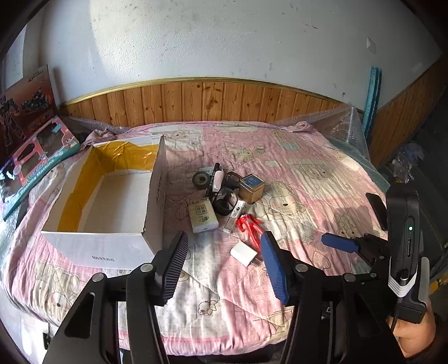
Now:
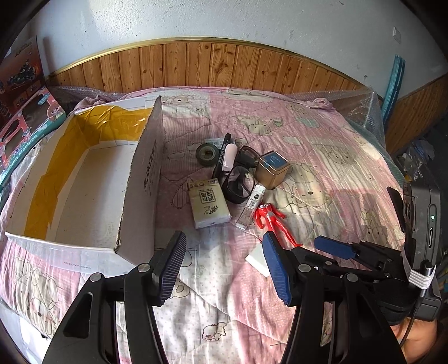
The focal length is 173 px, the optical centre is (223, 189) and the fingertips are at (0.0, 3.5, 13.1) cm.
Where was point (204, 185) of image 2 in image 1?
[199, 202]
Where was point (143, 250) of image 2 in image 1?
[156, 243]
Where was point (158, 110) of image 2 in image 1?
[162, 146]
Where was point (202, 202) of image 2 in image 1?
[197, 214]
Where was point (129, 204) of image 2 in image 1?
[149, 210]
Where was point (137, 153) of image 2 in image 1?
[152, 179]
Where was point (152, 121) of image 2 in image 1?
[159, 155]
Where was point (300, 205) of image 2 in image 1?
[275, 214]
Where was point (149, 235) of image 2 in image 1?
[159, 236]
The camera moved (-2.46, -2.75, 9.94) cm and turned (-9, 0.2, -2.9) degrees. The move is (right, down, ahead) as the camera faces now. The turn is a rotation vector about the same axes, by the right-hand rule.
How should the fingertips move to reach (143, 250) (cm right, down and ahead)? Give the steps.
In image 1: (156, 243)
Lens distortion: significant, but it mostly cancels in the depth
Without the rotation = (156, 243) rotated by (9, -0.2, 2.9) degrees = (156, 211)
Disparity in y = 211 − 250 = -39 px
Pixels from centre = 211 − 189 = 22 px
Depth = (focal length × move down − pixels from centre × move ahead) / disparity = (173 × (-2.75) − 22 × 9.94) / (-39) = (-475.75 − 218.68) / (-39) = -694.43 / (-39) = 17.8 cm
Right of the camera ≈ -9.4 cm
Down from the camera ≈ 7.1 cm
From the fingertips = (right, down, depth) − fingertips = (-9.4, 7.1, 17.8) − (0.0, 3.5, 13.1) = (-9.4, 3.6, 4.7) cm
Is that point where the fingertips would close? no
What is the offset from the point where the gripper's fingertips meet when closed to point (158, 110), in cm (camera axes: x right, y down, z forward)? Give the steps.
In image 1: (162, 146)
Lens distortion: too large to triangulate
Depth by eye ≈ 27.9 cm
Right of the camera ≈ -12.2 cm
Down from the camera ≈ -14.7 cm
From the fingertips = (right, down, depth) − fingertips = (-12.2, -14.7, 27.9) − (0.0, 3.5, 13.1) = (-12.2, -18.2, 14.8) cm
Is that point where the fingertips would close? no
